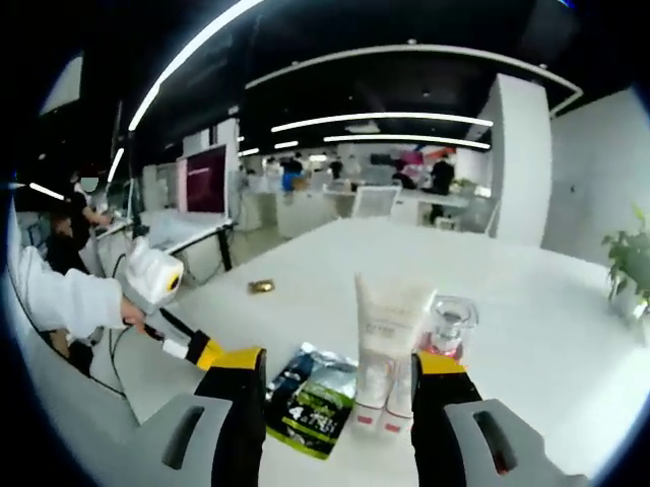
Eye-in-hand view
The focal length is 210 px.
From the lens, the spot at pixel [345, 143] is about 375.7 cm away.
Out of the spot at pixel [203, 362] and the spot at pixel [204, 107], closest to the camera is the spot at pixel [203, 362].
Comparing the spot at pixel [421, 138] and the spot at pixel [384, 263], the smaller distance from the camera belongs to the spot at pixel [384, 263].
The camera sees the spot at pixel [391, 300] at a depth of 14.8 cm.
